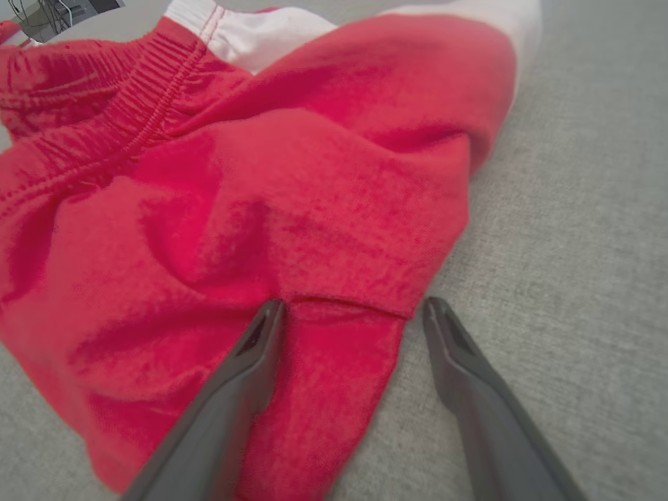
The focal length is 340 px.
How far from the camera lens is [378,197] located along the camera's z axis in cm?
10.2

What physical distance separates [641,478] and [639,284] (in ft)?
0.15

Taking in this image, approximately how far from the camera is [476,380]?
7.1 cm

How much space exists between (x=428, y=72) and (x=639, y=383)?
0.10 metres

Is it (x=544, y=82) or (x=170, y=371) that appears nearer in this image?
(x=170, y=371)

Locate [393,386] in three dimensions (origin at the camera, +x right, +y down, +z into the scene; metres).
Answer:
(0.016, 0.038, 0.092)

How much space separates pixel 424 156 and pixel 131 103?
123 mm

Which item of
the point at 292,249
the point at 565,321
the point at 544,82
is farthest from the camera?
the point at 544,82

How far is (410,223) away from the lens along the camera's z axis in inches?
3.89

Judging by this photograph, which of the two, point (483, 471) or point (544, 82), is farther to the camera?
point (544, 82)

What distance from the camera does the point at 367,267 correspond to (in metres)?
0.10

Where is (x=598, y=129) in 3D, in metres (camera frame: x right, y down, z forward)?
(0.089, -0.041, 0.113)

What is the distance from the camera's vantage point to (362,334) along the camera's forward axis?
0.325 feet

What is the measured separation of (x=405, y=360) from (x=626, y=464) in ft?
0.17

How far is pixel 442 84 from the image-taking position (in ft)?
0.35

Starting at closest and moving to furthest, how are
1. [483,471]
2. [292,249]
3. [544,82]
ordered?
[483,471] → [292,249] → [544,82]

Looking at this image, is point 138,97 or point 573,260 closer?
point 573,260

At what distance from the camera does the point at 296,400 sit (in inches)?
3.61

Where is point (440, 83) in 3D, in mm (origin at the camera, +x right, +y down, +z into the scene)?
(33, -51, 108)

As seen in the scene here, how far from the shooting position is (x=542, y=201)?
4.05 inches

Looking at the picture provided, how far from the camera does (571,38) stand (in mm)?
150

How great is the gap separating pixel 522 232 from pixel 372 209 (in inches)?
1.75

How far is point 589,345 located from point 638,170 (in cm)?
6.1
